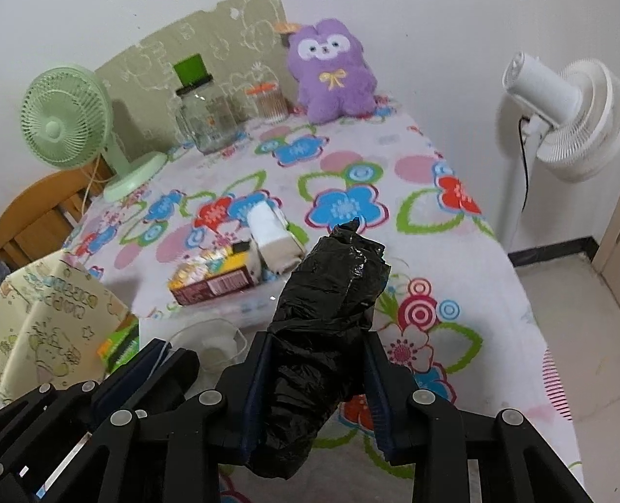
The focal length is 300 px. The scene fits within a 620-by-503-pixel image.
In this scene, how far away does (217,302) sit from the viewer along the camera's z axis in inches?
8.44

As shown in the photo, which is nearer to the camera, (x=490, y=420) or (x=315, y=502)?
(x=490, y=420)

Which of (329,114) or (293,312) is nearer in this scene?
(293,312)

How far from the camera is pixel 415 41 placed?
1.567 feet

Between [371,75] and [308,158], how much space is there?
0.22m

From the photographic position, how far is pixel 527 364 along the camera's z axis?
14.1cm

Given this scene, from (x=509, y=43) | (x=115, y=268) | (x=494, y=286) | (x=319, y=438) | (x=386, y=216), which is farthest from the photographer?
(x=509, y=43)

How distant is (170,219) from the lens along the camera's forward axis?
380mm

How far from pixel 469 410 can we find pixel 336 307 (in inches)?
4.31

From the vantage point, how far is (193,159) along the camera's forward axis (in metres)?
0.53

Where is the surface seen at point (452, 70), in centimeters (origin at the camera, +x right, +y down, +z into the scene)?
(30.4, -39.8, 51.3)

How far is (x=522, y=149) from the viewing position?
473 millimetres

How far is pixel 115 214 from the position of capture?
0.47m

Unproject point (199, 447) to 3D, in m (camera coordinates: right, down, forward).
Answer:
(-0.026, 0.046, 0.056)

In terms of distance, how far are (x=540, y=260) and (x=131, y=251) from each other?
4.275 ft

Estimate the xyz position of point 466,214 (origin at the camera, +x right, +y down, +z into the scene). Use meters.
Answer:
(0.142, -0.035, 0.245)

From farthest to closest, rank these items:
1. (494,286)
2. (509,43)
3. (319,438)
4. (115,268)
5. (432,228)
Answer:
(509,43) > (115,268) > (432,228) > (494,286) > (319,438)

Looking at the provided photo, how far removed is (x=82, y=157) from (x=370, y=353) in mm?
597

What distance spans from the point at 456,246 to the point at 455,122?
0.53m

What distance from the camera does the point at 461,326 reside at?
0.573ft

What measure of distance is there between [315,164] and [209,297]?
0.22 metres

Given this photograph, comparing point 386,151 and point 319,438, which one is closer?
point 319,438

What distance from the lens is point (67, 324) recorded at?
18.9 cm
